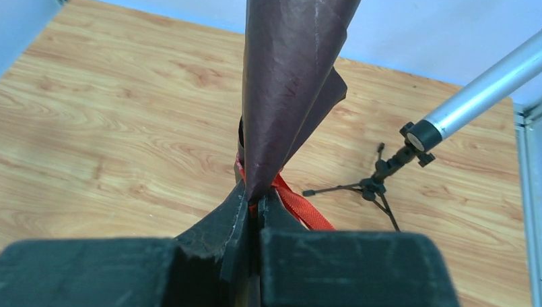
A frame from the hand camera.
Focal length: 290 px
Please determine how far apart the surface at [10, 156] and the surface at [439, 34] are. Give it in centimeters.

87.0 centimeters

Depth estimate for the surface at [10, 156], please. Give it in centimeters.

54.3 centimeters

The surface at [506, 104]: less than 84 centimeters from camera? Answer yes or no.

Yes

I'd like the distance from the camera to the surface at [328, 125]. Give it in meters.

0.596 meters

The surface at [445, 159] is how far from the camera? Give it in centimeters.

57.2 centimeters

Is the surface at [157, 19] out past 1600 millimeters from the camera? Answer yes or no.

No

